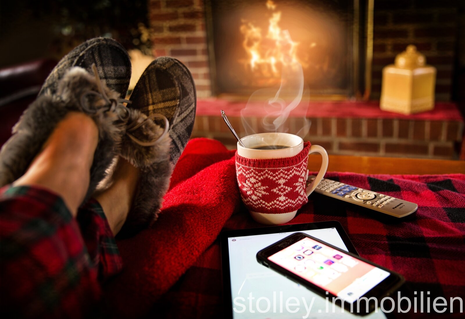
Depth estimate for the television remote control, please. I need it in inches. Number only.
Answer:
26.7
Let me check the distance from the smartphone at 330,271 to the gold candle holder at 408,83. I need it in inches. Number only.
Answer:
39.3
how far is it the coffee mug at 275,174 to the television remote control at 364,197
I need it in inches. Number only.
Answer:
5.4
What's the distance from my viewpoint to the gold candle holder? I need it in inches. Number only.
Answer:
55.4
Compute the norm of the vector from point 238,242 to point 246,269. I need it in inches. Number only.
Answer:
2.0
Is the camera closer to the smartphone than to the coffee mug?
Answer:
yes
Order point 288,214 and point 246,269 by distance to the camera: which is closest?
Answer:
point 246,269
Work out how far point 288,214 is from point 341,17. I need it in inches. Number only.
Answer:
41.6
